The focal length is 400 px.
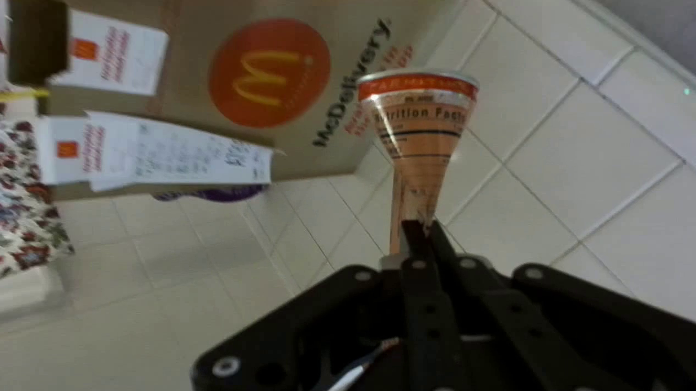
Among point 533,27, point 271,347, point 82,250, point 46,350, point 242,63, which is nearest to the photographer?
point 271,347

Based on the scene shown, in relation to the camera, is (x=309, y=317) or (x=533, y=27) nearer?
(x=309, y=317)

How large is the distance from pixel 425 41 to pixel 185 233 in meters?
0.57

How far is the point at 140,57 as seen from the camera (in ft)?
1.07

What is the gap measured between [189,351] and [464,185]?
494 mm

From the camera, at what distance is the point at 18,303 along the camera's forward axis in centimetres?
56.6

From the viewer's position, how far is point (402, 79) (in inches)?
5.68

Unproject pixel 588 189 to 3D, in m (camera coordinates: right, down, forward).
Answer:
(0.236, -0.006, 0.395)

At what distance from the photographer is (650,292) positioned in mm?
373

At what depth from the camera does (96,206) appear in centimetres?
73.5

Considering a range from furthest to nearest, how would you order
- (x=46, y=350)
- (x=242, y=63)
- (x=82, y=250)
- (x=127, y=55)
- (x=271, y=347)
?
(x=82, y=250) → (x=46, y=350) → (x=242, y=63) → (x=127, y=55) → (x=271, y=347)

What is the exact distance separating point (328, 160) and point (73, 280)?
17.49 inches

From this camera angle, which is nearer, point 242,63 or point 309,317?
point 309,317

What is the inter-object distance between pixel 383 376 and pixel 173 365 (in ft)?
2.08

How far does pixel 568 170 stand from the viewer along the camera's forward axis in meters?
0.41

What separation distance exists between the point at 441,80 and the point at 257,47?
0.27m

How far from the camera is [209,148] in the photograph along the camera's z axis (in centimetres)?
42.7

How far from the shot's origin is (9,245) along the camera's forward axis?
552 millimetres

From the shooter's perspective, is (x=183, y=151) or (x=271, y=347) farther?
(x=183, y=151)

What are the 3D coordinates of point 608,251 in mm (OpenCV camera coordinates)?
(254, 55, 393)

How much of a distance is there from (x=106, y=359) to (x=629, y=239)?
2.210ft

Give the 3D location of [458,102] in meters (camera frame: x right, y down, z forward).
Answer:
(0.040, -0.034, 0.147)

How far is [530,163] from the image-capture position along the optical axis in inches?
16.96
